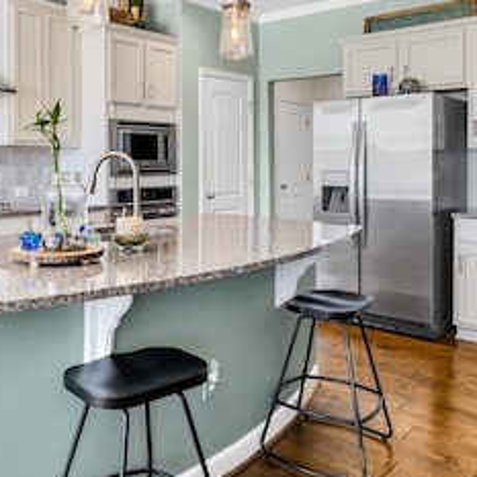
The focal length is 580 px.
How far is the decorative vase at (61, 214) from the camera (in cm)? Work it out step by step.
Edges: (62, 171), (64, 248)
Physical size ~ 26.6 cm
Apparent size = sqrt((64 - 62)**2 + (248 - 171)**2) = 77 px
Depth = focal length * physical size / apparent size = 580 * 26.6 / 77 = 200.4 cm
